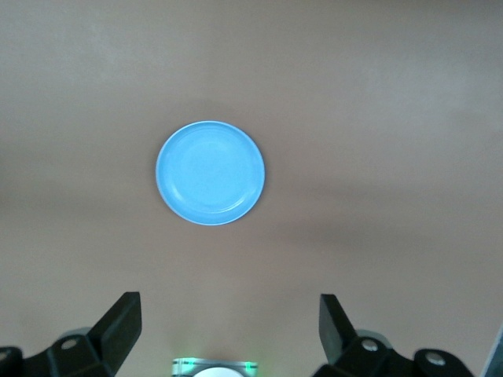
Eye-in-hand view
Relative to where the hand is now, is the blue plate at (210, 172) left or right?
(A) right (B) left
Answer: (B) left
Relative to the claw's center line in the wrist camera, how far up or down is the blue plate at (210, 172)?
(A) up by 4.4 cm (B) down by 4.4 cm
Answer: (A) up by 4.4 cm
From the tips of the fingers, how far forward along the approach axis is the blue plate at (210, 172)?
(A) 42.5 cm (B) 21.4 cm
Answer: (A) 42.5 cm
